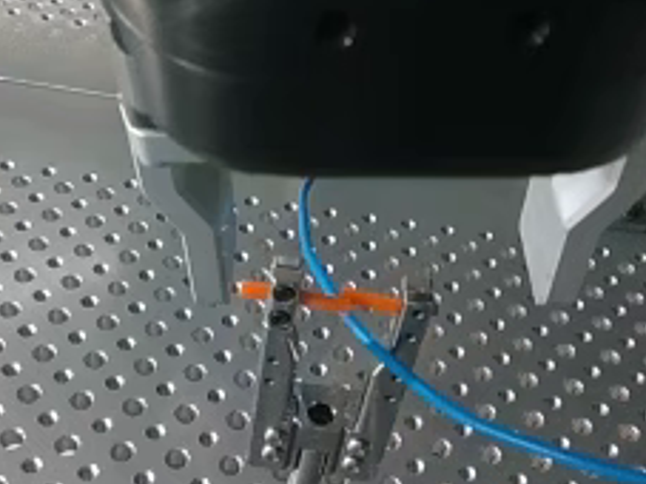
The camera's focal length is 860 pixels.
estimated depth of the fork clip at 320,419: 20.1 cm
the surface at 601,271 camera distance: 42.7 cm
the surface at 459,348 distance from lens: 37.9 cm
additional distance the surface at 385,263 beyond the surface at 52,400: 8.2 cm
viewer distance to the surface at 505,269: 41.8 cm
the surface at 359,474 vs the surface at 468,428 closest: the surface at 359,474
3D distance between the fork clip at 320,419 and the surface at 385,263: 21.5 cm
